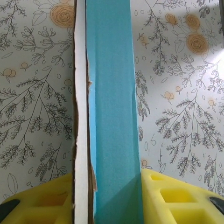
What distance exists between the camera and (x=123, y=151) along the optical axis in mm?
81

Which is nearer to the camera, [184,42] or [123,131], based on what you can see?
[123,131]

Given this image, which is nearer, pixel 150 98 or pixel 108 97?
pixel 108 97

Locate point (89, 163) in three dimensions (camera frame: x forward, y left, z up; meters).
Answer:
(0.072, 0.009, -0.021)

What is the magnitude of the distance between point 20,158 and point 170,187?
17.0 centimetres

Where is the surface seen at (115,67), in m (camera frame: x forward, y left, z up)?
(0.089, -0.002, 0.022)

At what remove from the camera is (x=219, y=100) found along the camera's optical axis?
0.878 ft

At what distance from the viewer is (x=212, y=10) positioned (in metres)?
0.31

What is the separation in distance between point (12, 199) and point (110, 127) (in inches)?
1.82

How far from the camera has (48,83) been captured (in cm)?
21.6

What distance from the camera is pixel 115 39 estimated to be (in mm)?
92

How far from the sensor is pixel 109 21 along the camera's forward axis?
0.09m

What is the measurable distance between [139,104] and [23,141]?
0.14 m

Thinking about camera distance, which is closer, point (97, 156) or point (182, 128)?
point (97, 156)

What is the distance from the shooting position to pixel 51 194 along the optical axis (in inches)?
2.83

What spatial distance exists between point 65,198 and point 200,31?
322 millimetres

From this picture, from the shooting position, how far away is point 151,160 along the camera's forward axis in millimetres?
221

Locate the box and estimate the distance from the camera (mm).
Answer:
[112,93], 85 mm
